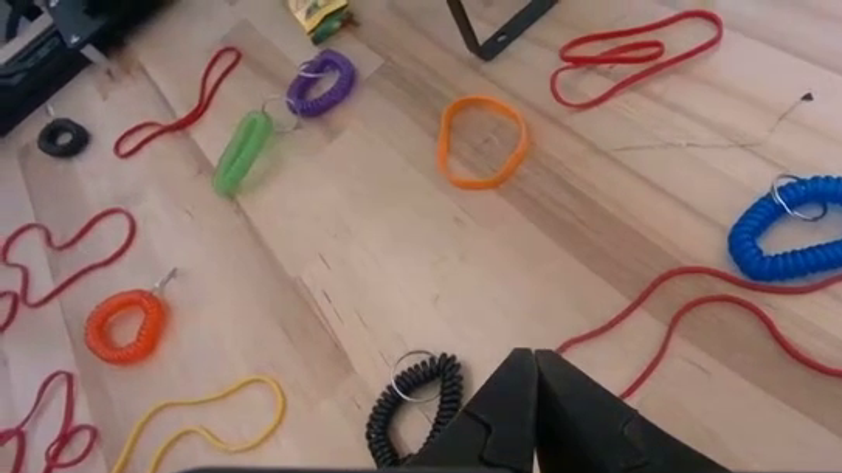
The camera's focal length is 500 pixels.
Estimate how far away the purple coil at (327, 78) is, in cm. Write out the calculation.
Physical size ≈ 5.1 cm
Opposite edges: (294, 112), (347, 59)
Size in the image = sqrt((347 - 294)^2 + (112 - 59)^2) = 75 px
Depth = focal length * physical size / size in the image = 500 * 5.1 / 75 = 34.0 cm
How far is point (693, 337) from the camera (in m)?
0.20
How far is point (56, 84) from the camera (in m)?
0.47
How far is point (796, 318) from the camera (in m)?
0.19
